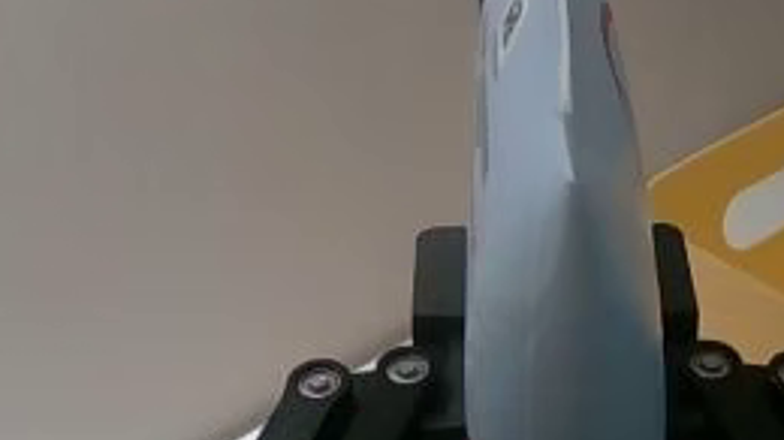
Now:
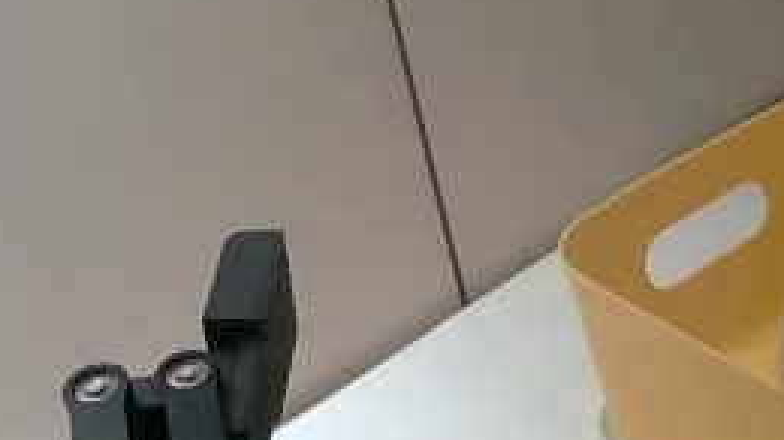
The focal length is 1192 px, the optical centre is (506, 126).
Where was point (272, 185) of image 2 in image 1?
[358, 138]
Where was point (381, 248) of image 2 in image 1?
[458, 205]
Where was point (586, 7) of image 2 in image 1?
out of view
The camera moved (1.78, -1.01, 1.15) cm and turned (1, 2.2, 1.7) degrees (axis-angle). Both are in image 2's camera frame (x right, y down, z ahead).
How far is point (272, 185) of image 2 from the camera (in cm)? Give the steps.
Match in image 1: (358, 138)
Lens distortion: small
Corrected for the turn = (358, 138) rotated by (-1, -2.2, -1.7) degrees = (312, 164)
Disparity in x = 312 - 272 = 40 px
Pixels from centre = 312 - 506 = -194 px
Depth = (focal length * move right - pixels from centre * move ahead) / disparity = (1192 * 1.78 - (-194) * 1.15) / 40 = (2121.76 - (-223.1)) / 40 = 2344.86 / 40 = 58.6 cm
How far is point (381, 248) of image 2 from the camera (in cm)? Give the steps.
Match in image 1: (458, 205)
Lens distortion: small
Corrected for the turn = (458, 205) rotated by (-1, -2.2, -1.7) degrees = (415, 228)
Disparity in x = 415 - 381 = 34 px
Pixels from centre = 415 - 506 = -91 px
Depth = (focal length * move right - pixels from centre * move ahead) / disparity = (1192 * 1.78 - (-91) * 1.15) / 34 = (2121.76 - (-104.65)) / 34 = 2226.41 / 34 = 65.5 cm
